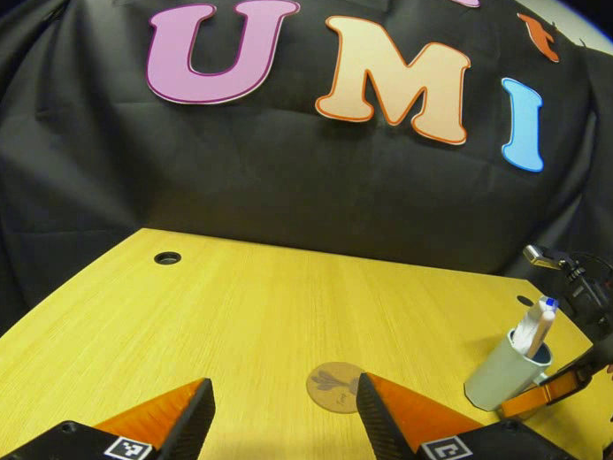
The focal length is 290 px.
z offset pixel 362,436 from pixel 147,431:
13.8 cm
camera depth of pixel 233,390:
24.4 cm
sensor-to-pixel 299,77 distance:
50.6 cm
closer to camera (pixel 363,353 vs pixel 466,435):
pixel 466,435
